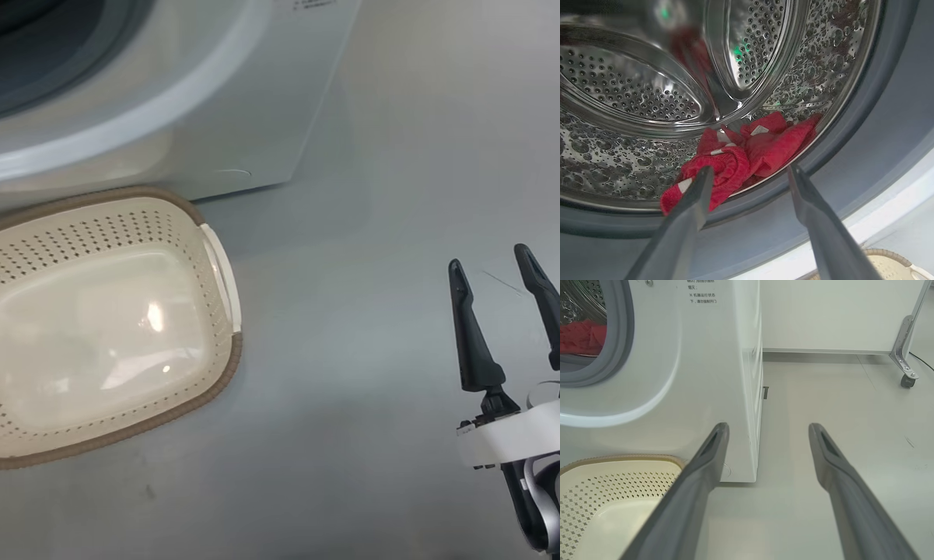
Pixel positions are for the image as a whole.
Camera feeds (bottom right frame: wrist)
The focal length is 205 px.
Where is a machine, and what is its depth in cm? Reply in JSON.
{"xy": [694, 365], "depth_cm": 26.0}
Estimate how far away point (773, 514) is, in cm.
43.9
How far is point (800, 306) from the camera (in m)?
0.76
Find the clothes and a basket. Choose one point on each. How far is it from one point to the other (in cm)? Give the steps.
Clothes: pixel (569, 338), depth ≈ 33.1 cm
Basket: pixel (599, 506), depth ≈ 43.9 cm
Difference in the image plane ≈ 33.6 cm
Depth difference = 43.9 - 33.1 = 10.8 cm
Total distance = √(difference in the image plane² + depth difference²) = √(33.6² + 10.8²) = 35.3 cm
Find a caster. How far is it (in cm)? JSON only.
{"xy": [908, 381], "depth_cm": 76.9}
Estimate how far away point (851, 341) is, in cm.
84.3
